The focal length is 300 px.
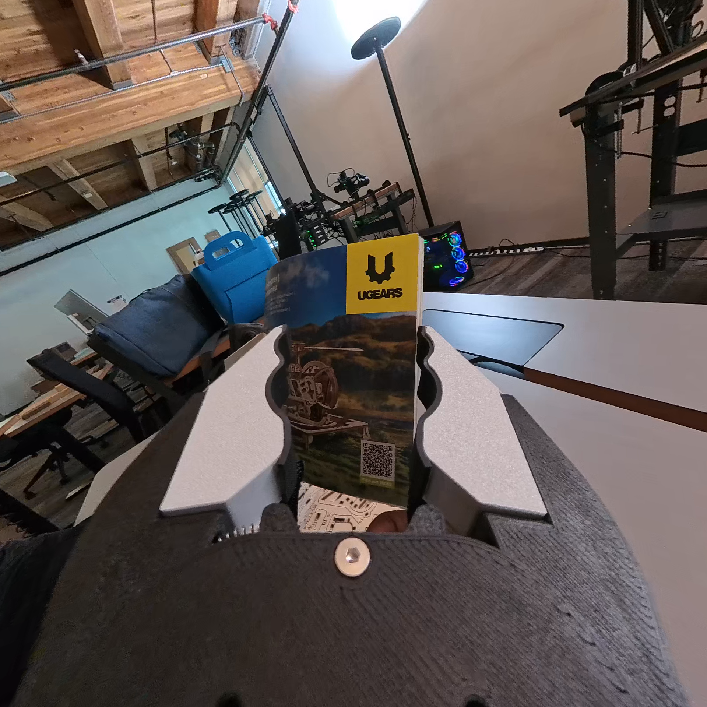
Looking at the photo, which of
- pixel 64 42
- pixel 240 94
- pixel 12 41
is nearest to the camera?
pixel 12 41

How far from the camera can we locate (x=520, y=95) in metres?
2.007

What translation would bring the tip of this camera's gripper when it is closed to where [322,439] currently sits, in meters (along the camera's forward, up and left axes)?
(0.007, -0.061, 0.016)

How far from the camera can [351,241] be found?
2.734 metres

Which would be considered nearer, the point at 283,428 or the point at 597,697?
the point at 597,697

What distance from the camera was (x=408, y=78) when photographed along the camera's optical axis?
2519 millimetres

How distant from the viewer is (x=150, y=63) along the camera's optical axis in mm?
3599

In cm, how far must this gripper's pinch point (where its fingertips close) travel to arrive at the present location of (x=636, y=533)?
22.1

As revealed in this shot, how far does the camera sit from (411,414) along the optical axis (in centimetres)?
13.7

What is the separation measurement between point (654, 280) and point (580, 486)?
2188 millimetres

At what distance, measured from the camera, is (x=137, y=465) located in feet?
0.225

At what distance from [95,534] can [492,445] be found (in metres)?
0.088

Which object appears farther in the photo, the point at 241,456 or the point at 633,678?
the point at 241,456

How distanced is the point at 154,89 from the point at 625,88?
496.9cm

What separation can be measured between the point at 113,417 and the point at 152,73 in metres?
4.562

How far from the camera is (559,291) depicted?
186.6 centimetres

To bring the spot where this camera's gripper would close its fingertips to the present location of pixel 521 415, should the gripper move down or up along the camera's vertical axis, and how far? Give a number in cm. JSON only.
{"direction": "down", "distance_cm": 3.3}

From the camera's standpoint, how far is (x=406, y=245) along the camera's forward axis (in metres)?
0.137

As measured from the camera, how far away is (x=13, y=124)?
10.529 feet

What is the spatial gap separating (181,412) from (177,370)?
43.45 inches

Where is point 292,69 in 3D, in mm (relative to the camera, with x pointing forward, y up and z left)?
(3494, 3350, 713)

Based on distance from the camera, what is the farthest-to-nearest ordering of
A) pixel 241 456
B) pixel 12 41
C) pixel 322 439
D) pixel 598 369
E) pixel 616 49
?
pixel 12 41 > pixel 616 49 > pixel 598 369 > pixel 322 439 > pixel 241 456

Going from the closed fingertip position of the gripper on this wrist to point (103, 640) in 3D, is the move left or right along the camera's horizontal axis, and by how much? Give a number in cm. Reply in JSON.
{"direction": "left", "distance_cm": 3.4}

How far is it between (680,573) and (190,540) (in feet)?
0.831

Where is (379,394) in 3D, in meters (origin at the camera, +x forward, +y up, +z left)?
(0.144, -0.020, -0.012)

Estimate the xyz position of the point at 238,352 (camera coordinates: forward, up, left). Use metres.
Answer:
(0.306, 0.001, 0.118)

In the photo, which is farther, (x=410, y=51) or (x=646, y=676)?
(x=410, y=51)
